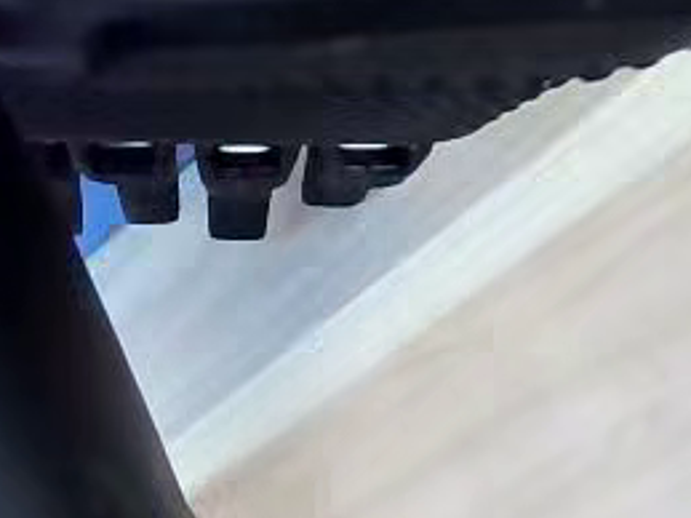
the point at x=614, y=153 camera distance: 15 cm
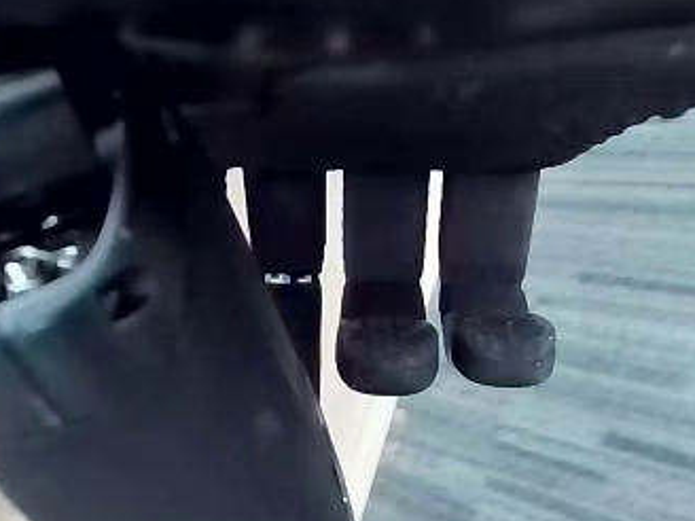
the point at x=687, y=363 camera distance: 57 cm
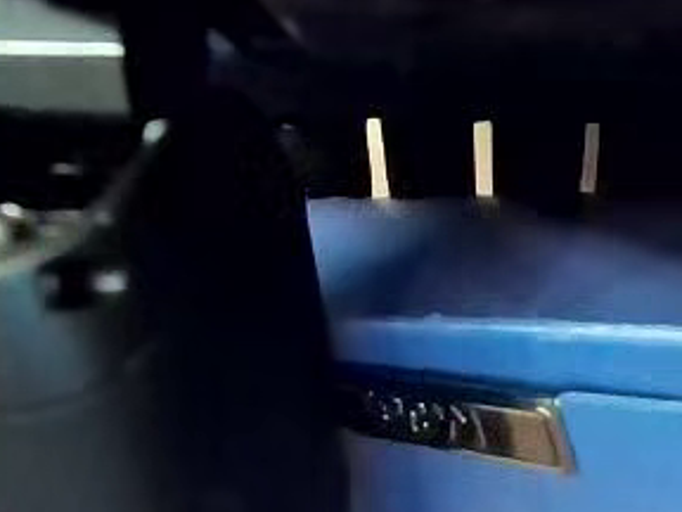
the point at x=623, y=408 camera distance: 6 cm
